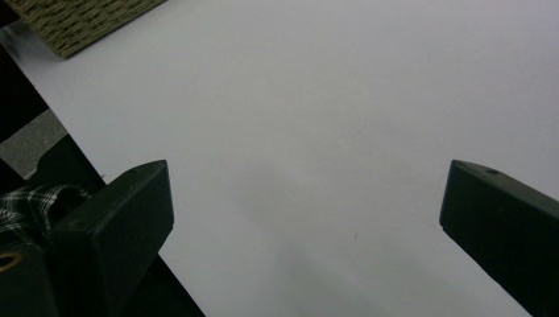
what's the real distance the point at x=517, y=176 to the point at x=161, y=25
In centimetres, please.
approximately 40.6 cm
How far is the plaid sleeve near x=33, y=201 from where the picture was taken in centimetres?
approximately 29.3 cm
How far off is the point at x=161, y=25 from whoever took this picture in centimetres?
approximately 37.2 cm
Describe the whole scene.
Two dark gripper jaws reach in from the left and right over a mostly bare white surface. A woven tan item sits at one corner of the surface, and some dark plaid fabric shows beyond its edge. Nothing is held between the jaws.
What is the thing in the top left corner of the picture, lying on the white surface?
It is a tan item with a woven texture, perhaps a basket or mat.
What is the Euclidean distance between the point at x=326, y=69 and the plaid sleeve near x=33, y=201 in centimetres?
approximately 32.6 cm
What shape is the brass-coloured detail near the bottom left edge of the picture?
It looks like a small round ring.
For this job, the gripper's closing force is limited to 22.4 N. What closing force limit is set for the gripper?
22.4 N
